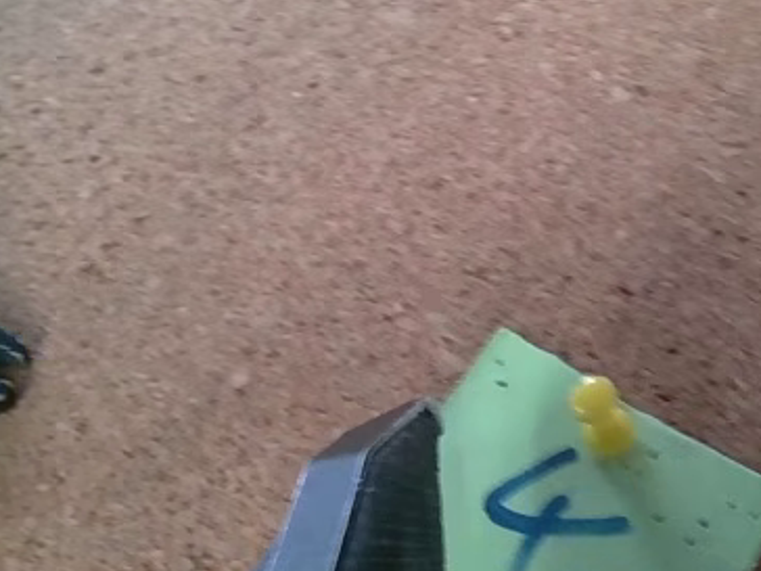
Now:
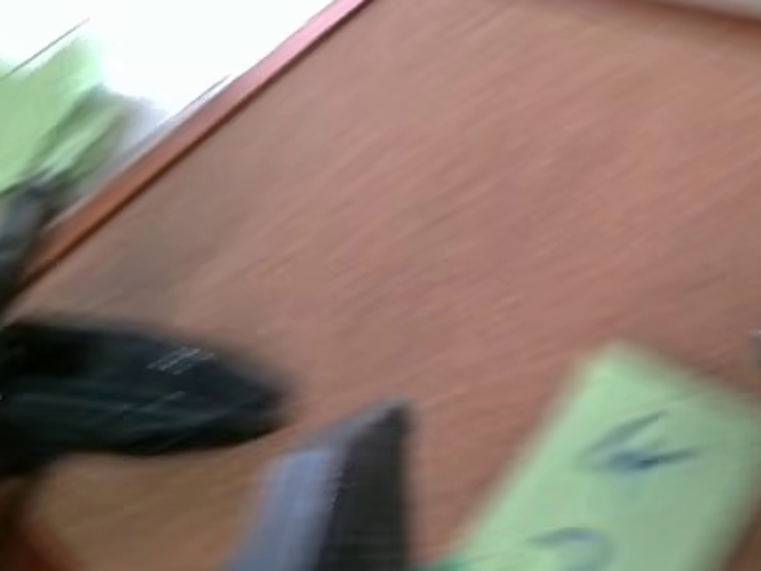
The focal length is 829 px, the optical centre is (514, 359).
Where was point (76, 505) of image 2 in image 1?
out of view
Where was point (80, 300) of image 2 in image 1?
out of view
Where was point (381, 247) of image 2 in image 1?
[160, 140]
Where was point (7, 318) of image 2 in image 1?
out of view
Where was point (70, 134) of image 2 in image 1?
out of view
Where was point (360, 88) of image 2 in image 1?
out of view
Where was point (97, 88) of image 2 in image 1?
out of view
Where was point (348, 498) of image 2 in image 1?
on the gripper
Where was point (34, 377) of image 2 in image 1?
out of view
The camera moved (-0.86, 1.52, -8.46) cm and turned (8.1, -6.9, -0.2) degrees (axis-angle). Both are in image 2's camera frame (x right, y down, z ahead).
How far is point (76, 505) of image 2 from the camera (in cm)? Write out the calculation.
In image 1: out of view, so can't triangulate
Depth ≈ 22.9 cm
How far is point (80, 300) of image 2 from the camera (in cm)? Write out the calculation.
In image 1: out of view, so can't triangulate
Depth ≈ 28.4 cm
